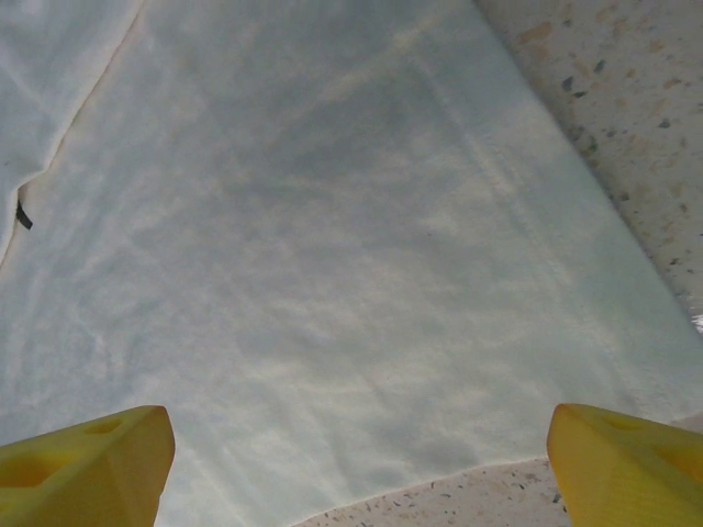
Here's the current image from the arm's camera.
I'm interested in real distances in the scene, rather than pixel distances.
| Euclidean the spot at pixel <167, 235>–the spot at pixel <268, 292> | 5.0 cm |
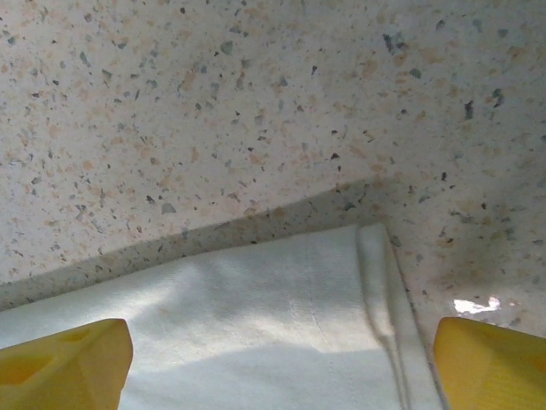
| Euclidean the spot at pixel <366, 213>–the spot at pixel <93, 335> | 7.8 cm |
